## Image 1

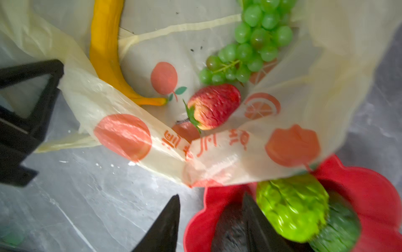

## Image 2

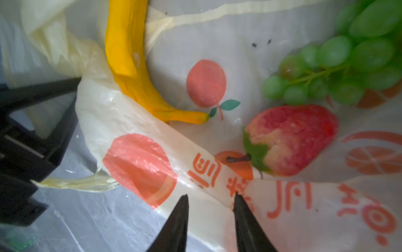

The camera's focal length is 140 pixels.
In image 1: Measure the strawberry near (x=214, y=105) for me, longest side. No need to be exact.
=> Around 7 cm
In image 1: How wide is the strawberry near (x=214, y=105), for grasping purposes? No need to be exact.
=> Around 5 cm
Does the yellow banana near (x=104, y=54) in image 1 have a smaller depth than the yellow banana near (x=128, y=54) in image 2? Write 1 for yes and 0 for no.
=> 0
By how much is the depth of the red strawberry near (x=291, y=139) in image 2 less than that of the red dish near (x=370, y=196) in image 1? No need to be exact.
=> 7 cm
